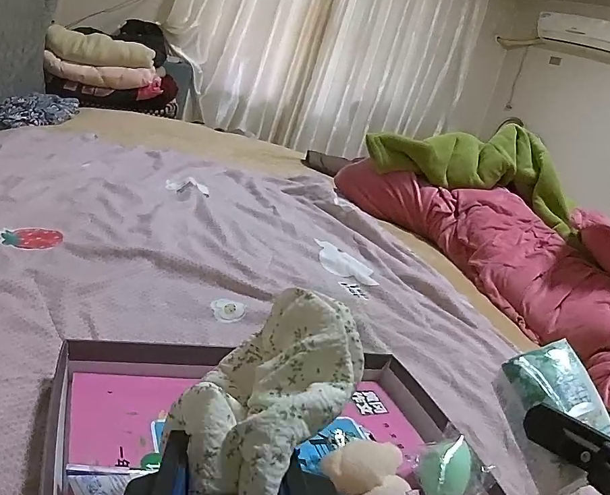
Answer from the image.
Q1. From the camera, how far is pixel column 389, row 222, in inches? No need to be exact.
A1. Its depth is about 44 in.

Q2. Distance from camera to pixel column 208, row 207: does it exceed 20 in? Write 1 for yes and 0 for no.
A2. 1

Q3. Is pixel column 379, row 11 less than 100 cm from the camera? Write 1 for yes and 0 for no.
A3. 0

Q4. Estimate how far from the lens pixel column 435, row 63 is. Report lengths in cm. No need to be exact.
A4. Its depth is about 294 cm.

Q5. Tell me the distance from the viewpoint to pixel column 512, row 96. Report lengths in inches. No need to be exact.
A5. Roughly 123 in.

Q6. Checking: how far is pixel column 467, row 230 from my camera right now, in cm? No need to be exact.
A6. 98 cm from the camera.

